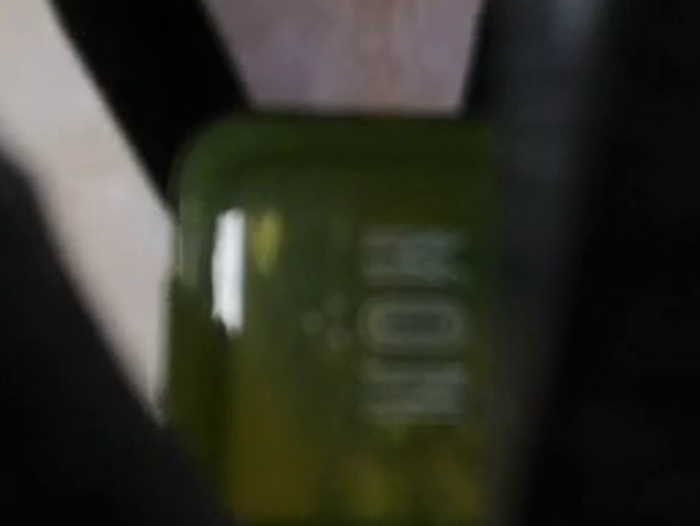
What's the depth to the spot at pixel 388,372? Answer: 8.2 centimeters
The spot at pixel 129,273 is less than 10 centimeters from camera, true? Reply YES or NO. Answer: NO
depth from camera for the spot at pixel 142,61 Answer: 12.4 centimeters
